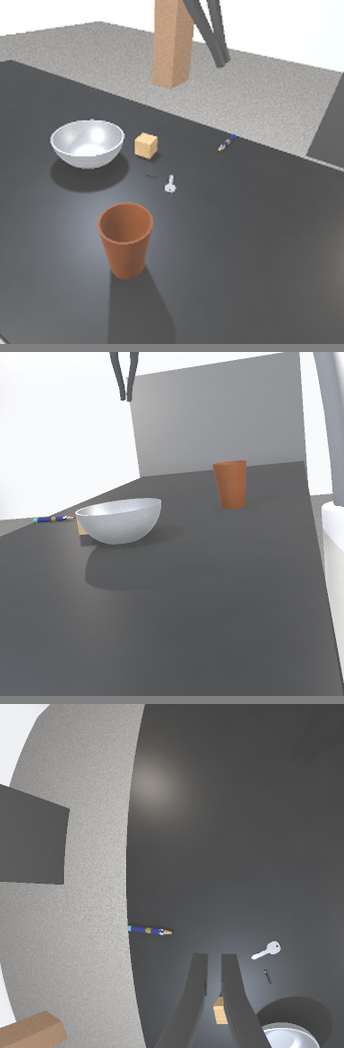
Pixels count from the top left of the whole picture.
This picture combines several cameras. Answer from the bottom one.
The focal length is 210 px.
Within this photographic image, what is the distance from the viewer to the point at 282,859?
31.1 cm

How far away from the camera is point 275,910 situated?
12.17 inches

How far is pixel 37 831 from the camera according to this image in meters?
1.529

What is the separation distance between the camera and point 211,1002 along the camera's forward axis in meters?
0.345

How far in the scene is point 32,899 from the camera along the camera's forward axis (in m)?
2.096

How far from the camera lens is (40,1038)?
1504 mm

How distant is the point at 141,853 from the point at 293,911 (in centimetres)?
31.3

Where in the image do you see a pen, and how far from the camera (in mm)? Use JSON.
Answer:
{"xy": [148, 930], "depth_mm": 406}

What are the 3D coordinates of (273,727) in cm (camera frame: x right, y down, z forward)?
(19.4, -32.1, 33.1)

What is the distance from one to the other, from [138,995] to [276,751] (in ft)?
1.949

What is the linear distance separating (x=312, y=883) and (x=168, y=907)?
0.264 meters

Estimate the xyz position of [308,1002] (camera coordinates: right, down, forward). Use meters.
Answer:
(0.227, 0.221, 0.262)

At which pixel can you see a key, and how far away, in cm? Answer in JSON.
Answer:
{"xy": [270, 950], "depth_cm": 30.4}

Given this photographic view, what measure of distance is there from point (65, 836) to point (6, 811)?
2.112 ft

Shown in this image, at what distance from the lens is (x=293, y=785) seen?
30.9cm

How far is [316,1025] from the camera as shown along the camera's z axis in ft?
0.804
